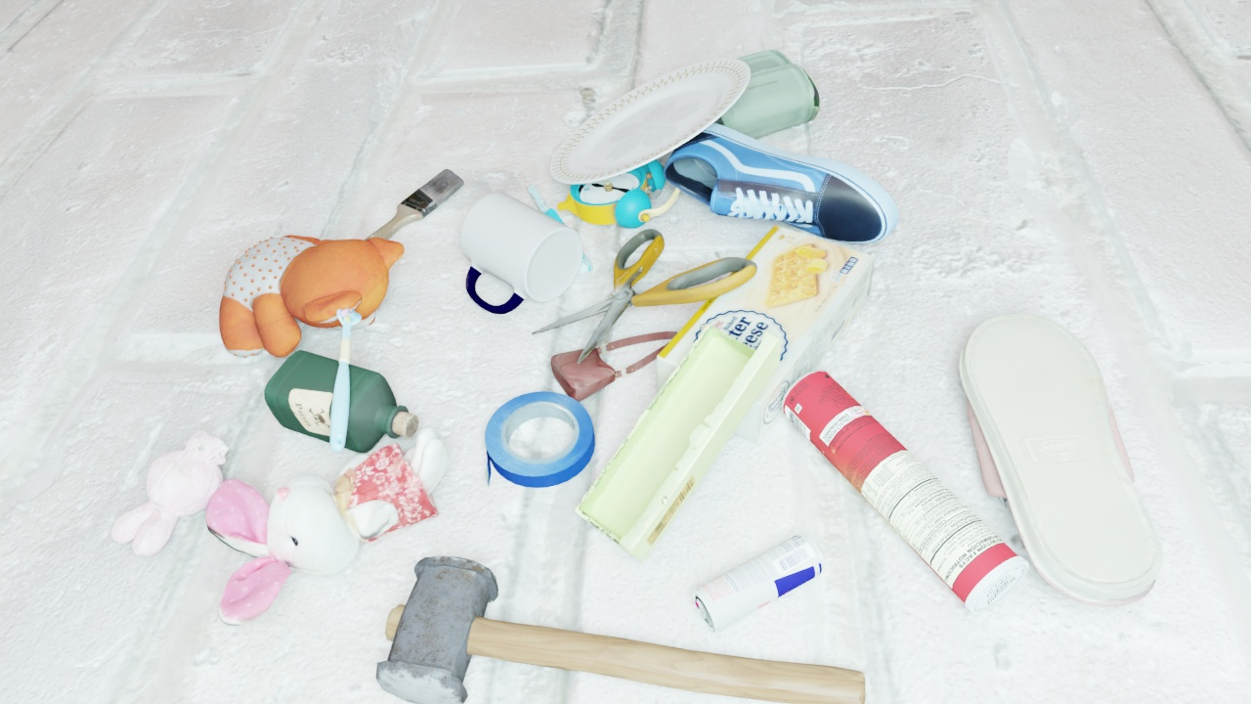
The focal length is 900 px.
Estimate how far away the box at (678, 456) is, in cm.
67.7
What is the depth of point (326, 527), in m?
0.650
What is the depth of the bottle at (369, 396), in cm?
77.8
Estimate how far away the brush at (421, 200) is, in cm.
100.7
